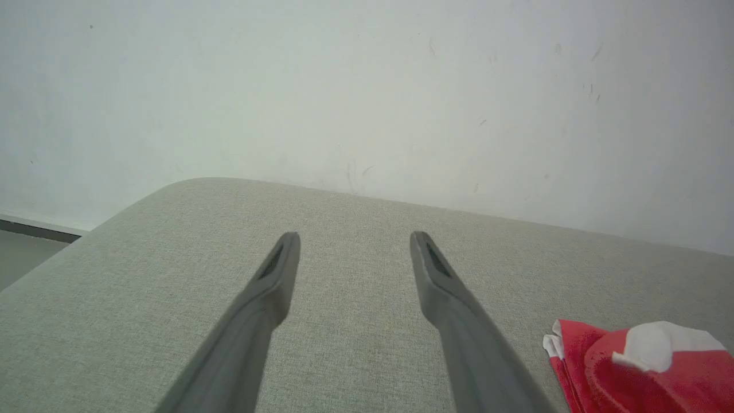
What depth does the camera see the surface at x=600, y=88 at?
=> Roughly 463 mm.
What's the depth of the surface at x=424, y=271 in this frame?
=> Roughly 86 mm.
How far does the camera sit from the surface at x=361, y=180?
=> Roughly 613 mm.
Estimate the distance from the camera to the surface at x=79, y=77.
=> Roughly 566 mm.
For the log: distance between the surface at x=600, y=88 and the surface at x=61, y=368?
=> Roughly 756 mm.
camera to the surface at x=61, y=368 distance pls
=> Roughly 187 mm.
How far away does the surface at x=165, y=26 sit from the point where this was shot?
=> Roughly 500 mm.
